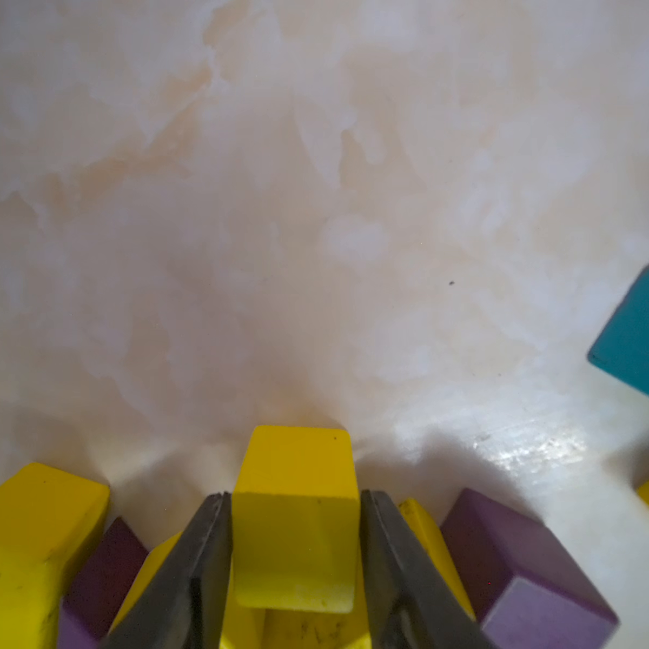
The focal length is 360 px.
In an image editor, if I drag the purple cube located at (538, 604) horizontally until it overlaps the gripper, which direction, left or right, do I drag? left
Is the purple cube located at (538, 604) closer to the image's right edge than to its left edge? yes
Which thirds line could the yellow block located at (23, 542) reach without crossing the centre of the frame: right or left? left
If the yellow block located at (23, 542) were pushed farther away from the gripper in the camera view, which side of the gripper would it end up on, left or right? left
